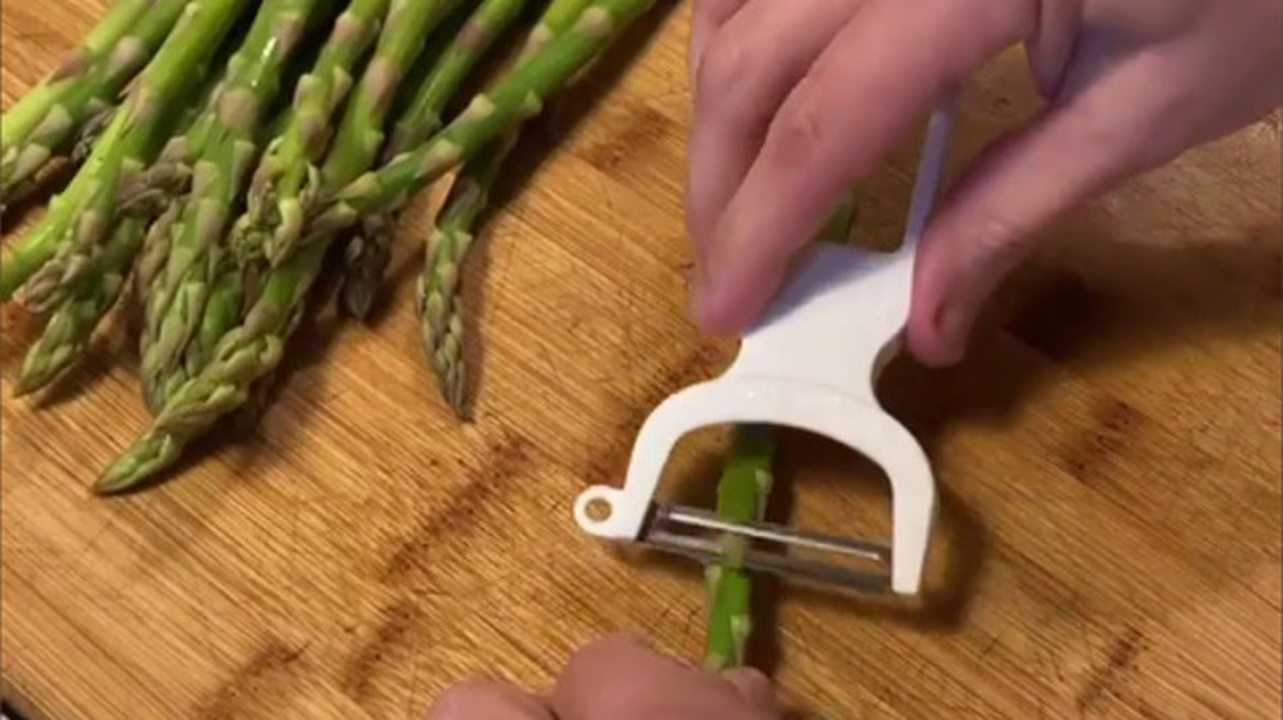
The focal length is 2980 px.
[INFO] true distance the spot at (818, 153) to the asparagus spear @ (747, 507): 3.2 in
[INFO] lens-to-vegetable peeler distance: 23.4 in
[INFO] viewer distance to the asparagus spear @ (747, 507): 23.9 in
[INFO] viewer distance to the spot at (446, 0): 25.8 in
[INFO] lens-to-spot at (69, 566) distance: 24.2 in
[INFO] the spot at (1000, 595) camera distance: 23.9 in
[INFO] camera-to-spot at (818, 153) distance: 22.4 in
[INFO] true distance the vegetable peeler @ (801, 393) to the spot at (69, 566): 6.1 in
